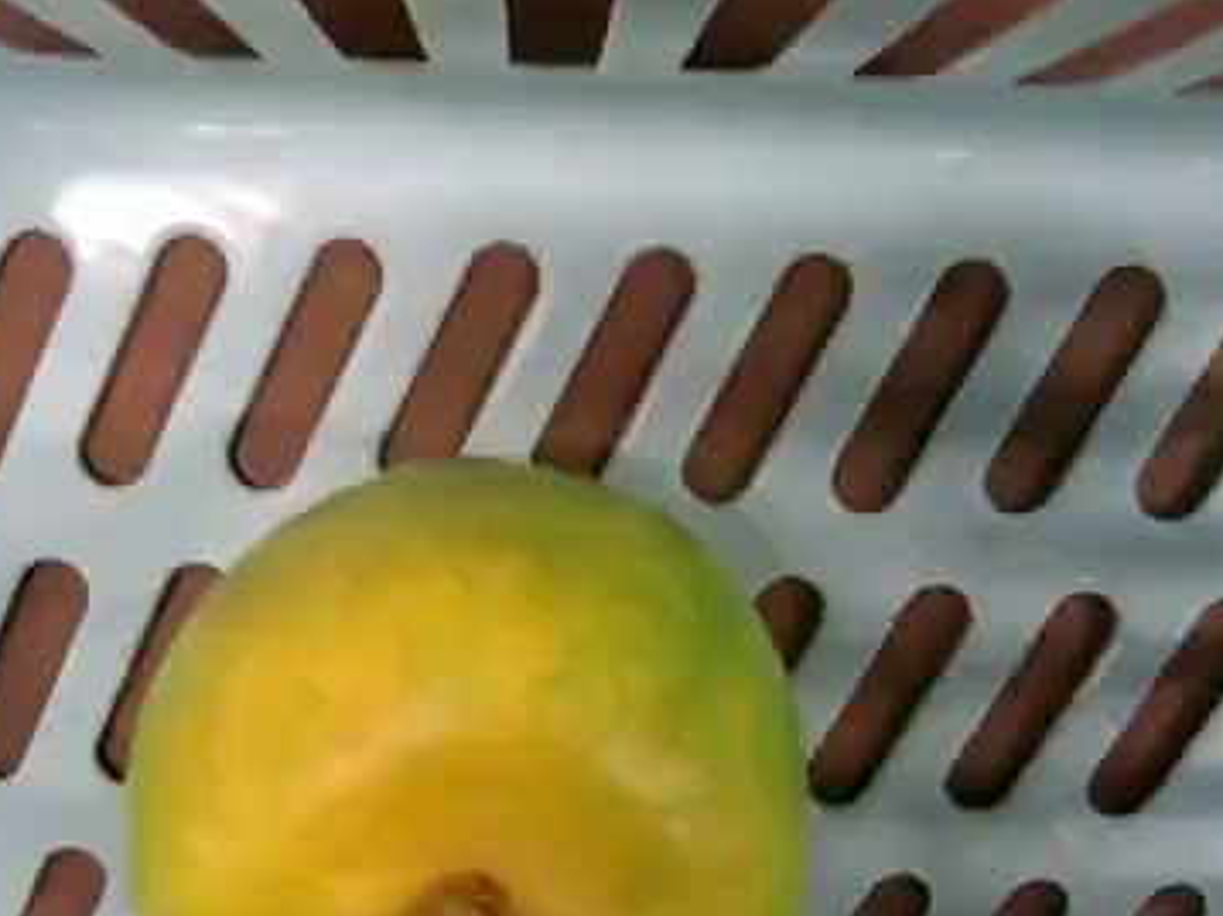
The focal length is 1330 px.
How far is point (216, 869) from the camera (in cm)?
13.2
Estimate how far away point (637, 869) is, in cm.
13.2
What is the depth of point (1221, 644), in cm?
19.7
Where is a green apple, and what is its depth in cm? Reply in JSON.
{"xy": [466, 808], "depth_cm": 12.8}
